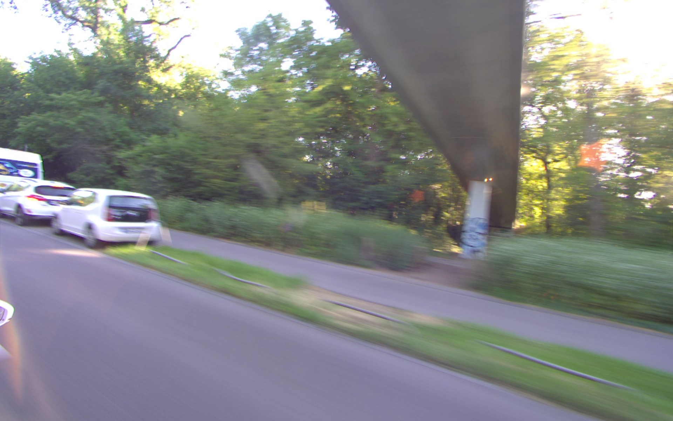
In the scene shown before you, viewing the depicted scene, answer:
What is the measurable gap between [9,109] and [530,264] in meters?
26.6

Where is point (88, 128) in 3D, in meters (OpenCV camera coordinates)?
(-12.47, -4.38, 17.27)

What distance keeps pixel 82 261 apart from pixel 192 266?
2189 millimetres

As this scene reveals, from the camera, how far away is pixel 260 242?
12080 mm

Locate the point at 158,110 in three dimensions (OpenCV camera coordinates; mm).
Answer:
(-11523, -6749, 22181)

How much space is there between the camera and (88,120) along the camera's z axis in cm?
1887

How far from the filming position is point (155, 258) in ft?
25.9

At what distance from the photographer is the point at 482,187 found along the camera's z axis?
63.9 ft

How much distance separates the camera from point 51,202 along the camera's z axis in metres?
11.3

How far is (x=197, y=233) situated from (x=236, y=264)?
20.1ft

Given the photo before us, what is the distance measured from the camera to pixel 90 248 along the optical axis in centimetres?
872

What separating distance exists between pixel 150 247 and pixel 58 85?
17.4 meters

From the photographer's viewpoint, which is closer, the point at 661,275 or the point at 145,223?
the point at 661,275

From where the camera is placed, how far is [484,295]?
8272 millimetres

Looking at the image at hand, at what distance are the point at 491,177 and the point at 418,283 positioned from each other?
514 inches

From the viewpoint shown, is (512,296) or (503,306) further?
(512,296)

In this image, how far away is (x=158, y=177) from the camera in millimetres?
14972

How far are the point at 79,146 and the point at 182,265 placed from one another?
2005 cm

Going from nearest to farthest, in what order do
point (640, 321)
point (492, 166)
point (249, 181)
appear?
point (640, 321) → point (249, 181) → point (492, 166)

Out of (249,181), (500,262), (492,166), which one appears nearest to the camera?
(500,262)

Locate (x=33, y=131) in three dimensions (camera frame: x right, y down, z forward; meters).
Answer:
(-15.32, -4.31, 17.39)

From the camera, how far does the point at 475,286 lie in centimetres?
879

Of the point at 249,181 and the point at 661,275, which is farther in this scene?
the point at 249,181
